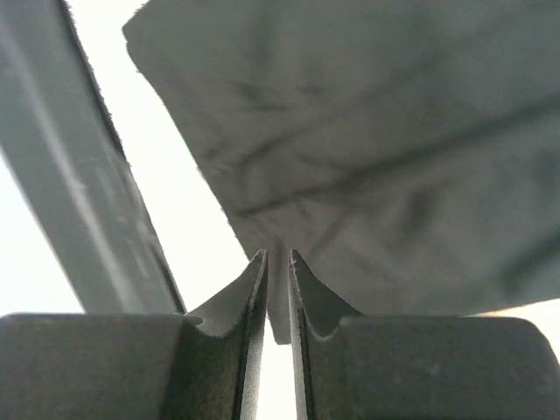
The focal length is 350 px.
**Question:** Along the viewing direction, how far away is point (241, 156)? Give it in cm.
**Answer:** 21.3

**Question:** Which is nearer to us in this shot, point (395, 209) or point (143, 374)?
**Answer:** point (143, 374)

**Question:** Say how far point (61, 303) is from point (241, 156). Give it in cm.
**Answer:** 28.7

**Question:** Point (483, 181) is how far from the camera? Give it in cm.
**Answer:** 17.2

**Question:** Distance of point (281, 183) relative to point (395, 209)? Give it in cm.
**Answer:** 6.8

**Question:** what depth is point (61, 303) at
Give it in cm.
**Answer:** 36.1

